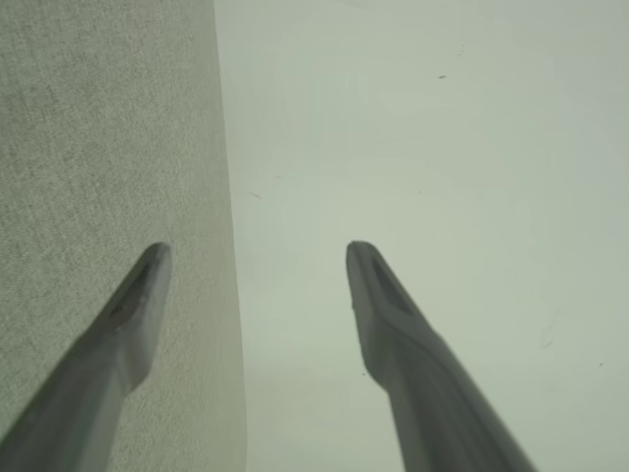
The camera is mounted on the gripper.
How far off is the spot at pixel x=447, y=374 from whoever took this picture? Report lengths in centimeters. 7.1 centimeters
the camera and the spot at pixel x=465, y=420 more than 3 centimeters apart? yes
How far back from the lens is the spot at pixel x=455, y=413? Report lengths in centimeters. 6.5 centimeters
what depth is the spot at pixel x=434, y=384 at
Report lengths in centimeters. 6.9 centimeters
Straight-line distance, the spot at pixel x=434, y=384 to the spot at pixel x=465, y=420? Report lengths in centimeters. 0.7 centimeters
